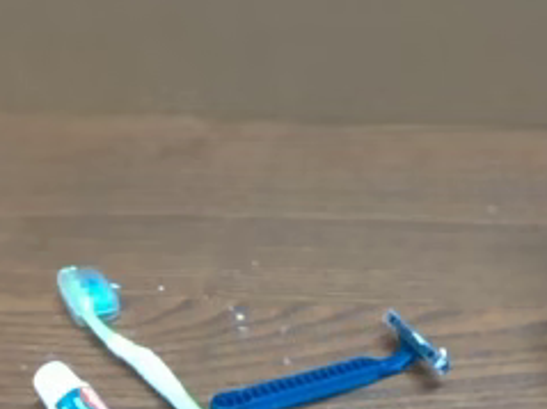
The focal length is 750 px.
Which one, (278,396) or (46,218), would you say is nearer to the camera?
(278,396)

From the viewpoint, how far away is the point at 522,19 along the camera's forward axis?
22.76 inches

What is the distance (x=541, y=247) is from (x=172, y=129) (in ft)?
0.964

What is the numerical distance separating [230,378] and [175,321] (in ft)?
0.168

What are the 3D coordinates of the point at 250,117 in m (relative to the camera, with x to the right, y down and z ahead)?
(-0.020, -0.072, 0.622)

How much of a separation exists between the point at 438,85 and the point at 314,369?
0.325 m

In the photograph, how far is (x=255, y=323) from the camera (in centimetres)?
38.6

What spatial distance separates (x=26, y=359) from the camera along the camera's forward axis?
35.6 cm

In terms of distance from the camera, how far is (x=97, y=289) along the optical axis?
38.7 cm

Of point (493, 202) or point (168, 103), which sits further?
point (168, 103)

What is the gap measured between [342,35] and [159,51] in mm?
146

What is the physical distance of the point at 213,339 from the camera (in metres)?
0.374

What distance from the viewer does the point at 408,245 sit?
18.05 inches

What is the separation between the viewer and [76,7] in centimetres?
57.7

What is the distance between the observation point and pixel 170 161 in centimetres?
54.7

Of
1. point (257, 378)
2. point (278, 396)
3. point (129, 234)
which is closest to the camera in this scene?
point (278, 396)

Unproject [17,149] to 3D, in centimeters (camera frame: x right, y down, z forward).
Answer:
(-19.4, -4.1, 55.8)

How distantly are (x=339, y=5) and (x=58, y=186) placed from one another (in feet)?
0.826

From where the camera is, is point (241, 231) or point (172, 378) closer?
point (172, 378)

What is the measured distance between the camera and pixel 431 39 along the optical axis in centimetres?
58.7

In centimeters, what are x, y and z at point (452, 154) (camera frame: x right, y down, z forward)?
(13.6, -3.8, 57.2)

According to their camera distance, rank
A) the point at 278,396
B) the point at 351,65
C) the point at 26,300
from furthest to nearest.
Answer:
the point at 351,65, the point at 26,300, the point at 278,396

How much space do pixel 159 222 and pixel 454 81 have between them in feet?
0.915
